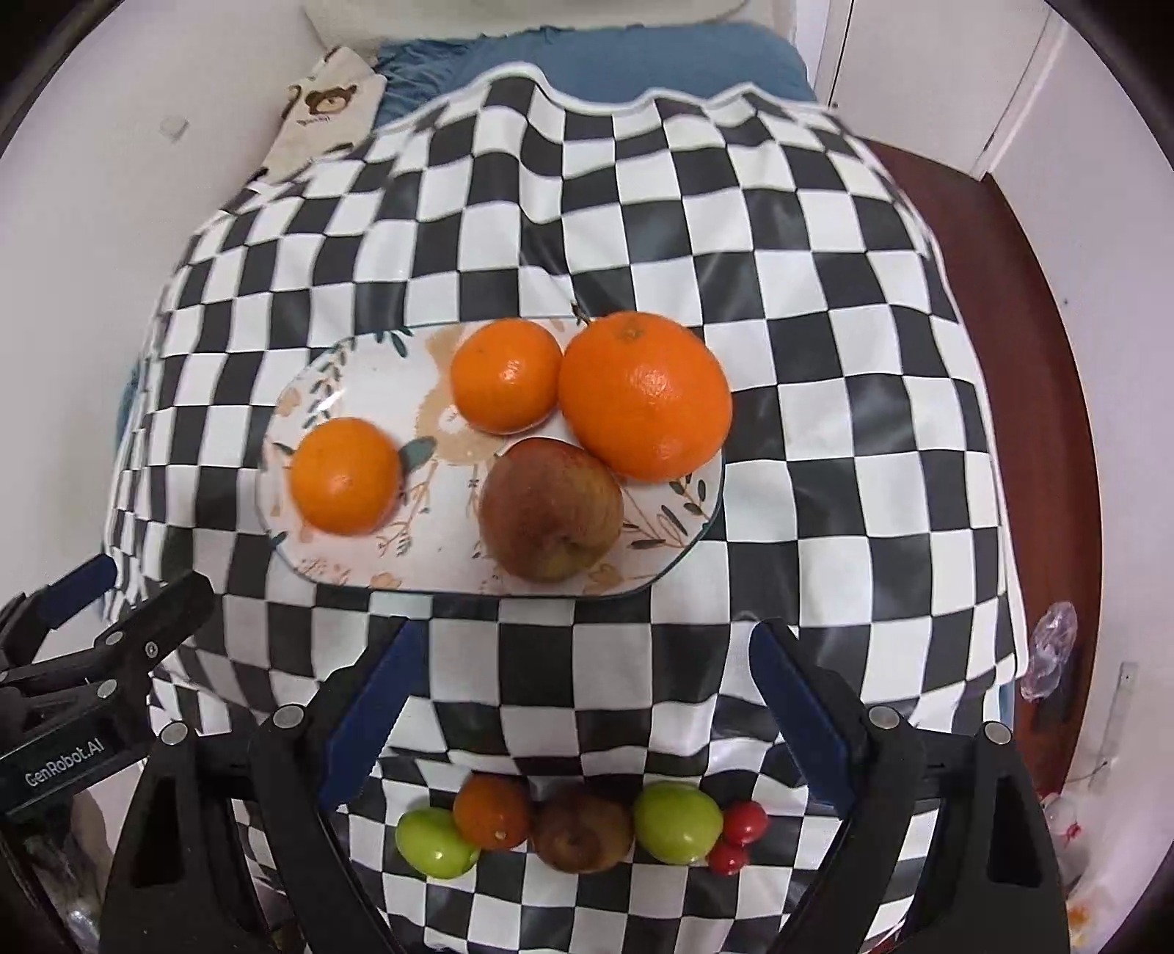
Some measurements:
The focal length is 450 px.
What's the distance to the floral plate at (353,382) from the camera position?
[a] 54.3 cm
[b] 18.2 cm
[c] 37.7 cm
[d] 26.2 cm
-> d
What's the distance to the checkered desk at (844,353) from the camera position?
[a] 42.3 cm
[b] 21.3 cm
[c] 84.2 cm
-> b
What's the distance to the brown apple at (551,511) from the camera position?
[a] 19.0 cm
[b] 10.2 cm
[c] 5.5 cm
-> a
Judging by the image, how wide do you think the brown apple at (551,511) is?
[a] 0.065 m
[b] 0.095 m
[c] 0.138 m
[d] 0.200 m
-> a
